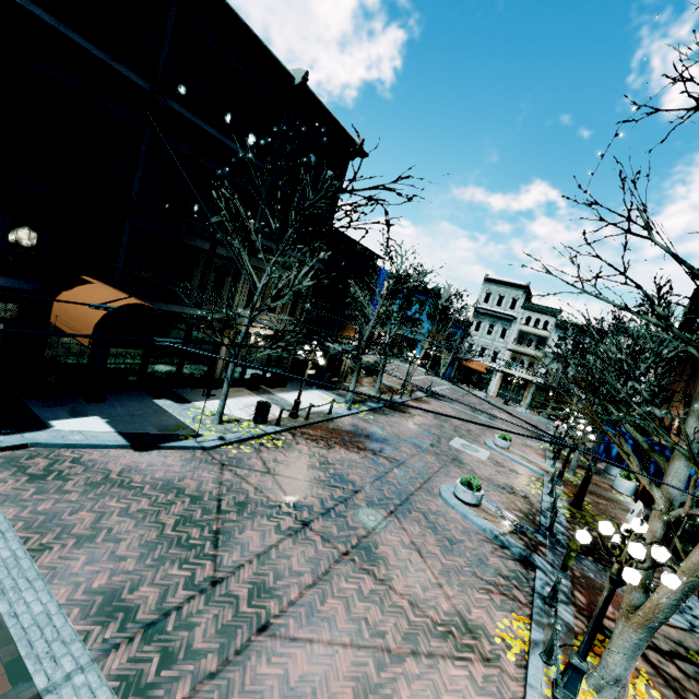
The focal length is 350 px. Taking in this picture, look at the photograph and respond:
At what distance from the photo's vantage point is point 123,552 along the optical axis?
6883 millimetres

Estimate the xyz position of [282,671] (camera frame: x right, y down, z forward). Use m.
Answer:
(-1.08, 5.17, 5.62)

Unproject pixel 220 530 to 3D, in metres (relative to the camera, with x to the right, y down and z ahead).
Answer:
(-3.04, 4.24, 8.20)

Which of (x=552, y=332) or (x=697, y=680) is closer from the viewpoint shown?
(x=697, y=680)

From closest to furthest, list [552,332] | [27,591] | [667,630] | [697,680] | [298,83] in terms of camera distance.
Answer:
[27,591]
[697,680]
[667,630]
[298,83]
[552,332]

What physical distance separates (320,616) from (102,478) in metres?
6.25

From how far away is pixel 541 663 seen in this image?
7039 millimetres

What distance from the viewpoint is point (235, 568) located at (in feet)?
23.9

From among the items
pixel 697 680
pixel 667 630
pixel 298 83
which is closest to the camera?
pixel 697 680

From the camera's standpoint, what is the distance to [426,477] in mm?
14477

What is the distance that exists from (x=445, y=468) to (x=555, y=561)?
18.8 feet

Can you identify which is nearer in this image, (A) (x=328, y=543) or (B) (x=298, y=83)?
(A) (x=328, y=543)

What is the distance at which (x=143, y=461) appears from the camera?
991cm

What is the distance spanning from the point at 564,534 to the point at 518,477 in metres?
4.98

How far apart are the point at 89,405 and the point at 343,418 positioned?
11062mm

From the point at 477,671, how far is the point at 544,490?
1208 centimetres

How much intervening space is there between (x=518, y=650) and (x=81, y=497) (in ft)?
33.2

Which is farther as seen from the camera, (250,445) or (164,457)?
(250,445)

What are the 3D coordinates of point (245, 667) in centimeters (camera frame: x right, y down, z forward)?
(-164, 502, 551)

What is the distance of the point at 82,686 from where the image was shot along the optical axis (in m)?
4.70

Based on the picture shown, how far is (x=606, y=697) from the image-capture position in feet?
21.5

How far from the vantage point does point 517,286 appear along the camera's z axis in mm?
43125

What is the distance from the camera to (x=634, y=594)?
6699 millimetres
